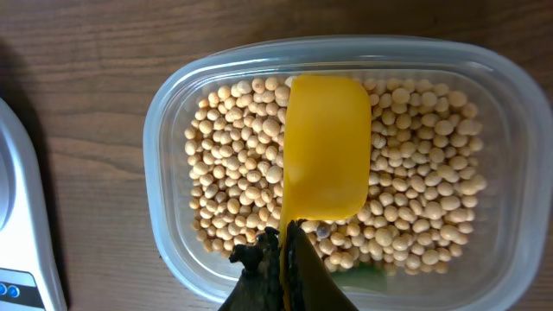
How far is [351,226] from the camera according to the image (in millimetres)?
134

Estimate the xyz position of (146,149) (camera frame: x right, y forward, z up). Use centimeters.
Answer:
(-5.8, 12.8, 0.2)

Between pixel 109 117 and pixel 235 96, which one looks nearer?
pixel 235 96

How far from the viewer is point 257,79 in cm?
13.0

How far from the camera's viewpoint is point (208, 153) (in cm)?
14.4

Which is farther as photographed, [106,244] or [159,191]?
[106,244]

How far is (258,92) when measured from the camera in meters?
0.135

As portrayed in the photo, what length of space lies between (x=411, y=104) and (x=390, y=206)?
0.158ft

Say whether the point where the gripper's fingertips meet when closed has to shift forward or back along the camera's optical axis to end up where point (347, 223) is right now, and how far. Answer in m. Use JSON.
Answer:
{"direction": "forward", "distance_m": 0.040}

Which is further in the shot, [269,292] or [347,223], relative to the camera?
[347,223]

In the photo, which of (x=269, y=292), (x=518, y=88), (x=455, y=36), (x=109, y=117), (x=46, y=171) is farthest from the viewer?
(x=46, y=171)

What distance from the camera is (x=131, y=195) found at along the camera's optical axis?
0.724 ft

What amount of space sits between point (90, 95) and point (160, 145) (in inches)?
4.95

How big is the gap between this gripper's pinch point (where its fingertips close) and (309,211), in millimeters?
22

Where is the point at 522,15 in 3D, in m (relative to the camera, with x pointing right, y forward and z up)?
(0.133, 0.149, 0.074)

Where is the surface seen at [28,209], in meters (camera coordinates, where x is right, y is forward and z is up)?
(-0.192, 0.217, -0.043)

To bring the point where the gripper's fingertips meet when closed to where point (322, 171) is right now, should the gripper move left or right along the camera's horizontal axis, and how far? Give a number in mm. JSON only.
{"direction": "right", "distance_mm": 19}

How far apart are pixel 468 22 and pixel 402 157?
9.4 centimetres

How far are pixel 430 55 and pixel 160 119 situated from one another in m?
0.114

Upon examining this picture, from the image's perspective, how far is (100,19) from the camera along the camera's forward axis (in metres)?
0.198

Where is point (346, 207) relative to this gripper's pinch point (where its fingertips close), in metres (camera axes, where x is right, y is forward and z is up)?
(0.029, 0.015, 0.014)

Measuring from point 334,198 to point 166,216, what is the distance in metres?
0.082

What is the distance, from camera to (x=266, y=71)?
124 mm

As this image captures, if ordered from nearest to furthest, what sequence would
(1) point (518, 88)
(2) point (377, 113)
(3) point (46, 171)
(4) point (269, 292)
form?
(4) point (269, 292) < (1) point (518, 88) < (2) point (377, 113) < (3) point (46, 171)

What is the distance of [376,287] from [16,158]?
0.260 meters

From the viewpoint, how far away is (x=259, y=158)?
140mm

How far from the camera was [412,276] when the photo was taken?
0.434 feet
